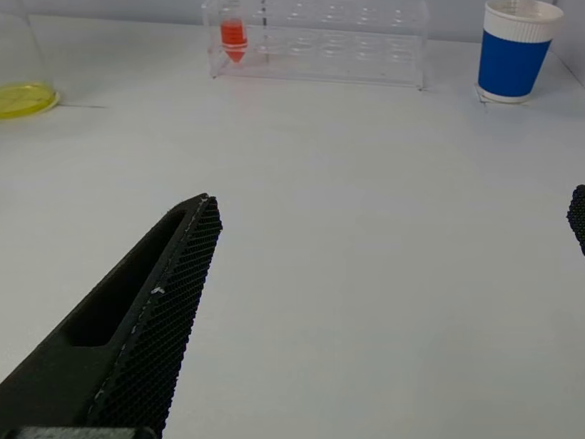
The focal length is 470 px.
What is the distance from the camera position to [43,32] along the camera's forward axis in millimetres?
655

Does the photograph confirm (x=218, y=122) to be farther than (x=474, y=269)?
Yes

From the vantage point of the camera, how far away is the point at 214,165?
393mm

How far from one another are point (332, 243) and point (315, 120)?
0.176m

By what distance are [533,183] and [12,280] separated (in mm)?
374

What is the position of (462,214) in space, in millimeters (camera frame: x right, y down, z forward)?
(127, -4, 331)

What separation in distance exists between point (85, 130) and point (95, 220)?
13.8 centimetres

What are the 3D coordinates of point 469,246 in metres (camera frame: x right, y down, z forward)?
(0.121, 0.019, 0.305)

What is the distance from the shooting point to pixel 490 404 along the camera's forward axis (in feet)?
0.710

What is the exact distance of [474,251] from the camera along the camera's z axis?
0.988ft

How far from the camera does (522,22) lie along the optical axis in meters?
0.411

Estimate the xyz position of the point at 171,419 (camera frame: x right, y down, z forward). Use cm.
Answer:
(-5.5, 9.3, 22.4)

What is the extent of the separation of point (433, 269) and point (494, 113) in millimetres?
248

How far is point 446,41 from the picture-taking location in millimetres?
629

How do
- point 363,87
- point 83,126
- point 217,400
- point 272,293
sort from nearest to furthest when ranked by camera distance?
1. point 217,400
2. point 272,293
3. point 83,126
4. point 363,87

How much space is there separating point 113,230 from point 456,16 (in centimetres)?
53.6

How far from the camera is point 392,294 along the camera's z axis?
0.276 meters

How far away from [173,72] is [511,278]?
0.429 m

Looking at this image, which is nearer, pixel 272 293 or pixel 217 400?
pixel 217 400

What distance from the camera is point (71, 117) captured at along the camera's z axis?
46.4 centimetres

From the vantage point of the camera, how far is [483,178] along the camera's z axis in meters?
0.367

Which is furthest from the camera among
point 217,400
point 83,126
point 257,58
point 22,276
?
point 257,58

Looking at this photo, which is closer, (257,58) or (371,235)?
(371,235)
